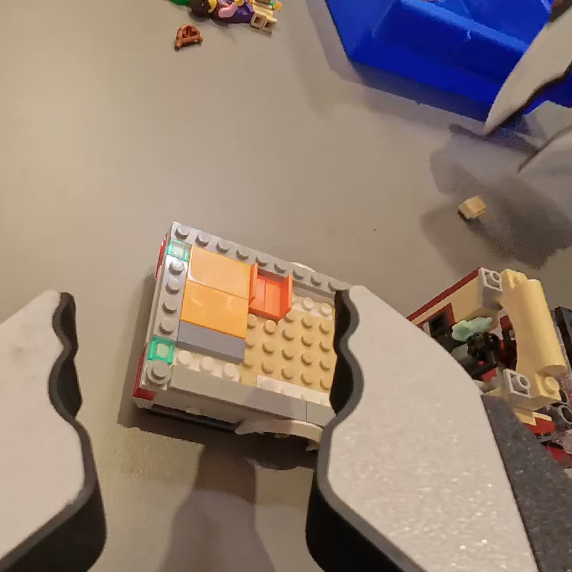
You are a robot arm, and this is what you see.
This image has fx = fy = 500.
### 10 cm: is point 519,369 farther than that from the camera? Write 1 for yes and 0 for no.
1

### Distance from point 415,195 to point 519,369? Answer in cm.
16.8 cm.

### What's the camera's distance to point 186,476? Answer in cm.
15.9 cm.

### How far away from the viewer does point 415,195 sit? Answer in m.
0.321 m.

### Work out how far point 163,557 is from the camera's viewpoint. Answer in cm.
14.1 cm.

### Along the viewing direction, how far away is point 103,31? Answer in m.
0.257 m.

